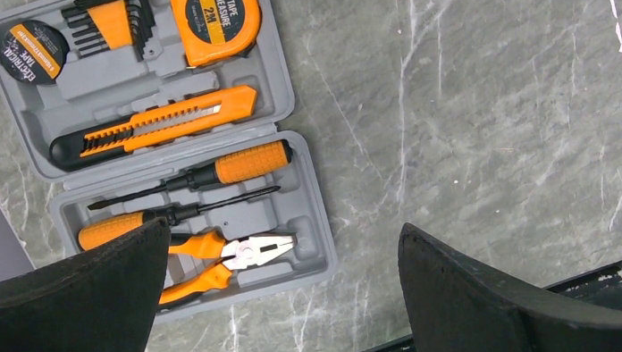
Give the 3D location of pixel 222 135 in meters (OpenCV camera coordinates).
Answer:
(-0.065, -0.030, 0.283)

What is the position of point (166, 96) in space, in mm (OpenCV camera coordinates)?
(-105, -58, 279)

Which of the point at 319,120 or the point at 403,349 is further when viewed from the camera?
the point at 403,349

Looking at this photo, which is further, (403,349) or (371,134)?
(403,349)

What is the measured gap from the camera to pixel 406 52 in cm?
29.6

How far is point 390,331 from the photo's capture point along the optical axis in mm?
339

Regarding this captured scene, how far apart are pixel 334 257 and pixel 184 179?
13.0 centimetres

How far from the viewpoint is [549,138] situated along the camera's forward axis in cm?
31.2

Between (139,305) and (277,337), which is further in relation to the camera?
(277,337)

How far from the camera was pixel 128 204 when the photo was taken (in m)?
0.29

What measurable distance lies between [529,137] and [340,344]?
0.23m

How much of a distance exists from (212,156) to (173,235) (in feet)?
0.24

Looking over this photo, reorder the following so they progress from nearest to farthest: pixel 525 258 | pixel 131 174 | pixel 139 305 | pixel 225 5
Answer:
pixel 139 305 < pixel 225 5 < pixel 131 174 < pixel 525 258

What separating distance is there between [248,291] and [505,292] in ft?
0.82

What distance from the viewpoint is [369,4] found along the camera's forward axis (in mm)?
289

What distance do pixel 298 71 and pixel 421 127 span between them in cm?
10.6

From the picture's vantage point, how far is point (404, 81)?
300mm

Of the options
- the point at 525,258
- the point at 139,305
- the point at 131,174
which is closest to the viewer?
the point at 139,305

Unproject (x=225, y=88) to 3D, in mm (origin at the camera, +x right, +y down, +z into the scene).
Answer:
(-64, -65, 288)

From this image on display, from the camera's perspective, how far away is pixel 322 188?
313 millimetres

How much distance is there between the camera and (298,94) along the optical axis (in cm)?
29.9

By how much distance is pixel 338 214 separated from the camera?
318mm

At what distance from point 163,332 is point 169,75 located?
0.722ft
